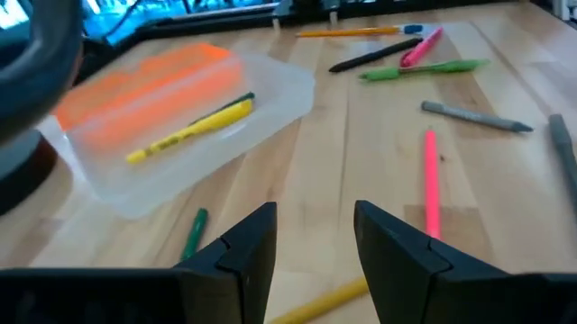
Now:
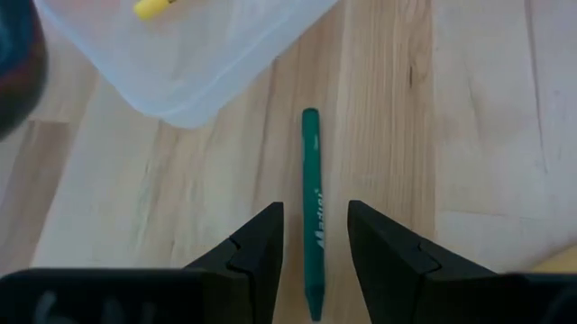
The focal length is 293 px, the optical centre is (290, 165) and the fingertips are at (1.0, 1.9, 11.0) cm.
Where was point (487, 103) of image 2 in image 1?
[309, 207]
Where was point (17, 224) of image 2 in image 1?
out of view
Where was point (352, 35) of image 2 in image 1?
[243, 172]
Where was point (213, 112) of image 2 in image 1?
[148, 212]
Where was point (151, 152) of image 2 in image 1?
[104, 235]
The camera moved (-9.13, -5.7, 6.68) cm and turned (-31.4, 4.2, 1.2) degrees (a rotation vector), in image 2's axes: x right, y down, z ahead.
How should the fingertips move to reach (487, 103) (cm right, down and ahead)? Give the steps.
Same point in image 1: (309, 207)
Lens distortion: small
Without the rotation = (309, 207) rotated by (31.4, -4.2, -1.2) degrees = (287, 39)
Parallax in x = 287 - 487 = -200 px
Pixels from centre = 287 - 290 = -3 px
Depth = (focal length · move right - pixels from centre · move ahead) / parallax = (293 · (-9.13) - (-3) · 6.68) / (-200) = (-2675.09 - (-20.04)) / (-200) = -2655.05 / (-200) = 13.3 cm
Right of the camera = (x - centre x) · depth / focal length = (487 - 290) · 13.3 / 293 = 8.9 cm
Down from the camera = (y - centre y) · depth / focal length = (103 - 165) · 13.3 / 293 = -2.8 cm
Offset = (right, down, depth) - fingertips = (8.9, -2.8, 13.3) - (1.0, 1.9, 11.0) = (7.9, -4.7, 2.3) cm
Between the fingers? no
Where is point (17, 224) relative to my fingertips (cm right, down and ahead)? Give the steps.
Same point in image 1: out of view, so can't triangulate
Depth by eye ≈ 13.6 cm
Right of the camera = (x - centre x) · depth / focal length = (17 - 290) · 13.6 / 293 = -12.7 cm
Down from the camera = (y - centre y) · depth / focal length = (224 - 165) · 13.6 / 293 = 2.7 cm
Offset = (right, down, depth) - fingertips = (-12.7, 2.7, 13.6) - (1.0, 1.9, 11.0) = (-13.7, 0.8, 2.6) cm
Between the fingers? no
